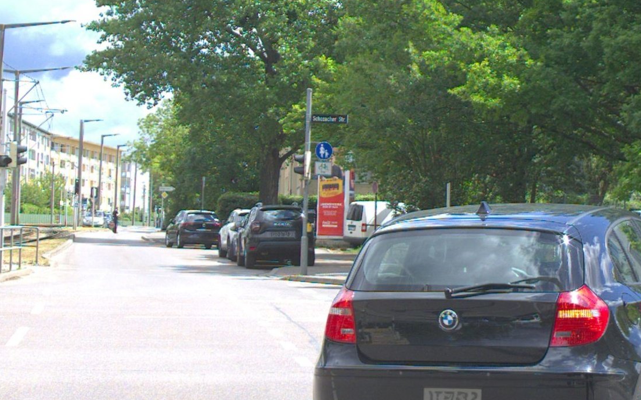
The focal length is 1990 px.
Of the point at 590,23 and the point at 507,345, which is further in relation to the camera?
the point at 590,23

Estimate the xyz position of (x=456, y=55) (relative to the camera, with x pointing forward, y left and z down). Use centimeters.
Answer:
(4413, -300, -317)

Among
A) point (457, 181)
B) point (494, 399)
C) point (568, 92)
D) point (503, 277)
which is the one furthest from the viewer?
point (457, 181)

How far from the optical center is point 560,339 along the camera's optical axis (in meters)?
9.27

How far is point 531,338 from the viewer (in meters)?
9.16

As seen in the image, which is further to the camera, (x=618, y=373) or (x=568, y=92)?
(x=568, y=92)

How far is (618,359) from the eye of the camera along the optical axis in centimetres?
948

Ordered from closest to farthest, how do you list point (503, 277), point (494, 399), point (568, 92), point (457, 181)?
1. point (494, 399)
2. point (503, 277)
3. point (568, 92)
4. point (457, 181)

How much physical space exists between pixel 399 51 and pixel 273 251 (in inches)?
241

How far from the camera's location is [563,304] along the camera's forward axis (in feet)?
31.1

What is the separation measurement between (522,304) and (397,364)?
2.20ft

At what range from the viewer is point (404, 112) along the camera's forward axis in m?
47.2

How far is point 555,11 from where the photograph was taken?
44036 millimetres

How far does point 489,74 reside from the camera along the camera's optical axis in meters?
42.4

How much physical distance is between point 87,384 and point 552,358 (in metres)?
6.81

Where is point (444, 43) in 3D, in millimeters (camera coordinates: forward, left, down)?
(49211, -3060, -3832)

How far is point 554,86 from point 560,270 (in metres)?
32.6

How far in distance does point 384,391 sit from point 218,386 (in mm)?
5983

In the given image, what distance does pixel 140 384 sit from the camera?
1545 cm

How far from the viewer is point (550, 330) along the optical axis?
9359mm

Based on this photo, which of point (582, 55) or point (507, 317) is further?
point (582, 55)

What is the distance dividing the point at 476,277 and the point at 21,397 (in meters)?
5.16

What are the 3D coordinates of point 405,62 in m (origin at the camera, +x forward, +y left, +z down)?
(49.30, -2.10, -3.38)
